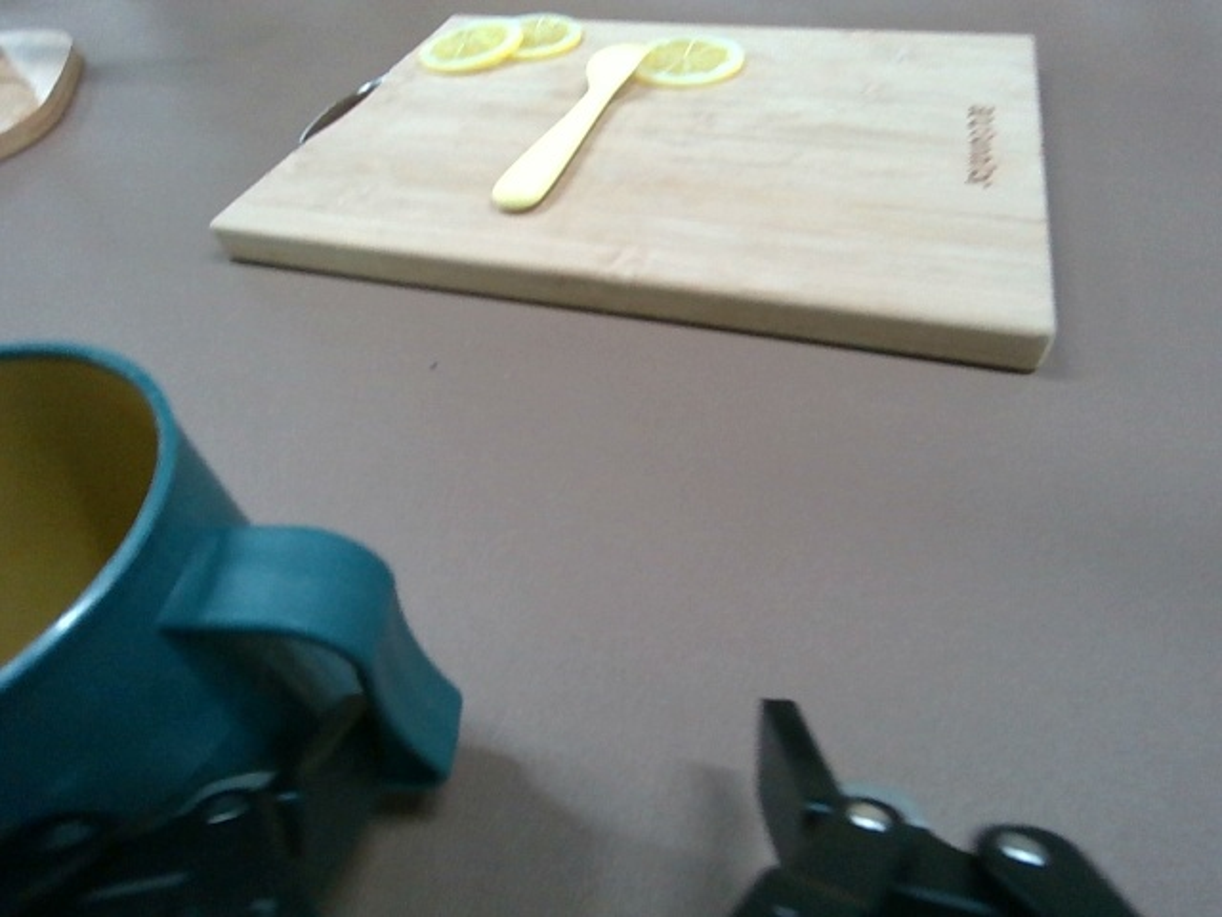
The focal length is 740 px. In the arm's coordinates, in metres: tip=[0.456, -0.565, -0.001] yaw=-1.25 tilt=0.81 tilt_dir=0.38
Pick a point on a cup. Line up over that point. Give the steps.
Cup: at (113, 629)
Where the gripper would land: (575, 760)
Offset right in the image ≈ -0.042 m
Offset up in the image ≈ -0.019 m, after correcting for the viewing angle (in raw pixels, the point is above the landing spot)
Image right, in the arm's axes = (cos(yaw), sin(yaw)) = (cos(-1.25), sin(-1.25)) = (0.315, -0.949)
Image up, in the arm's axes = (-sin(yaw), cos(yaw)) = (0.949, 0.315)
Move = offset right × image right + offset up × image up = -0.042 × (0.315, -0.949) + (-0.019) × (0.949, 0.315) = (-0.031, 0.034) m
Goal = tip + move = (0.456, -0.565) + (-0.031, 0.034) = (0.425, -0.531) m
Length of the move = √((-0.031)² + 0.034²) = 0.046 m
Lined up before the move (within 0.02 m)? 0.046 ≥ 0.02, so no
